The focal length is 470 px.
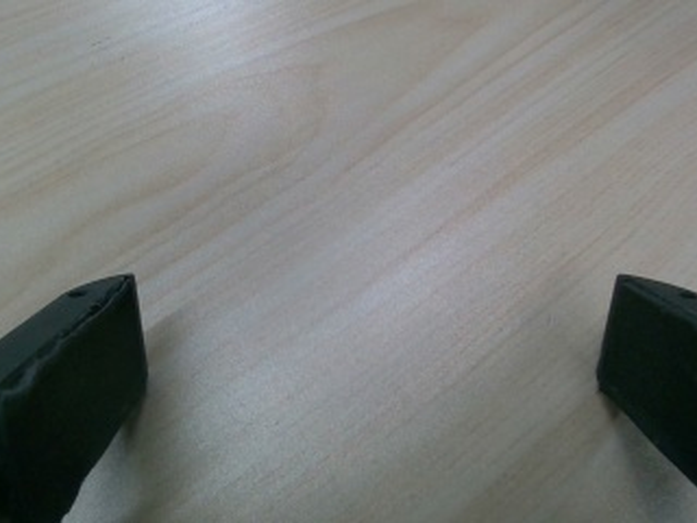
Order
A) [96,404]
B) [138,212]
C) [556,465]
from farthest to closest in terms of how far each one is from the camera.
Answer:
1. [138,212]
2. [556,465]
3. [96,404]

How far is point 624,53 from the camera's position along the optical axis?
0.488 ft

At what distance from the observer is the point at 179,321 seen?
0.104 m

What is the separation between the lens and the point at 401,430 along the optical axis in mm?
96

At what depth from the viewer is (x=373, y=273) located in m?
0.112

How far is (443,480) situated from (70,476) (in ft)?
0.214

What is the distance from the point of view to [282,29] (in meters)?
0.148

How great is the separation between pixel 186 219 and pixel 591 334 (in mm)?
98

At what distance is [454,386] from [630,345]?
3.5cm

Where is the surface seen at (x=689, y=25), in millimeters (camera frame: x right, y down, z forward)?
(108, -75, 156)

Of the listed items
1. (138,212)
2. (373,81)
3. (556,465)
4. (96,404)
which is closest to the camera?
(96,404)

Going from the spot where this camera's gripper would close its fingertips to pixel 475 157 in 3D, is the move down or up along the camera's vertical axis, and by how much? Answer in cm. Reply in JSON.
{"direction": "up", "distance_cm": 3.5}

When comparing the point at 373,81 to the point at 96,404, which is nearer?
the point at 96,404

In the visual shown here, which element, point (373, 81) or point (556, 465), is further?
point (373, 81)

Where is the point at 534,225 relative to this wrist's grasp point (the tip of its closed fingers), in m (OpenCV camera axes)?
(0.043, -0.016, 0.006)

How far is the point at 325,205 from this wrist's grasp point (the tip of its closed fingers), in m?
0.024

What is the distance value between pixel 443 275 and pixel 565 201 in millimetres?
39

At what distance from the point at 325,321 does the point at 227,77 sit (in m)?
0.081

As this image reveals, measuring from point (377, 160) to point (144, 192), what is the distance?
2.41 inches

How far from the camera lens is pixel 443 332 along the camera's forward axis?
10.6 cm

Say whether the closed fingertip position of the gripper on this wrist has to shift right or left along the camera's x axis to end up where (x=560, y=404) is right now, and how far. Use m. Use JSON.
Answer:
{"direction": "right", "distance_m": 0.041}

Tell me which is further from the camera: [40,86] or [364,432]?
[40,86]

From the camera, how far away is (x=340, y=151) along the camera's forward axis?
12.7 cm

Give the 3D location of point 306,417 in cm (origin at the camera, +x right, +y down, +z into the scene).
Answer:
(-0.9, 3.2, 9.6)

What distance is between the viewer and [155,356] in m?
0.100

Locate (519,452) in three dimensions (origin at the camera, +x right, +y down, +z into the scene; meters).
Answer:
(0.034, 0.038, 0.096)

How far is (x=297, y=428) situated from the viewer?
95mm
